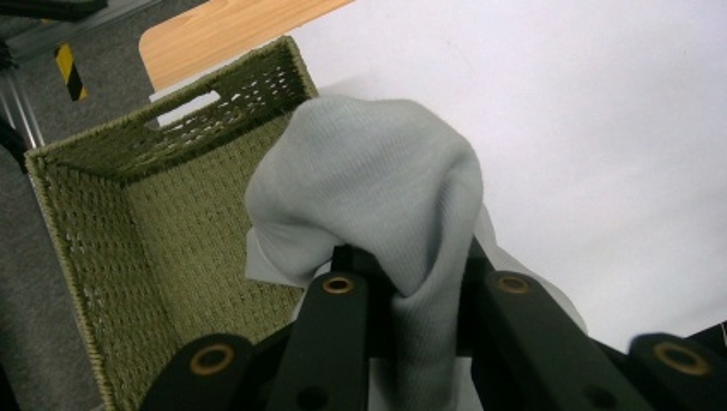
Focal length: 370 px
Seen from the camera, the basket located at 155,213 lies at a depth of 17 inches.
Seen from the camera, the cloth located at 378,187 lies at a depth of 3 inches.
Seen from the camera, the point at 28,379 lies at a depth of 42 inches.
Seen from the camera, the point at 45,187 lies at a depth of 13 inches.
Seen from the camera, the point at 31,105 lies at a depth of 44 inches.
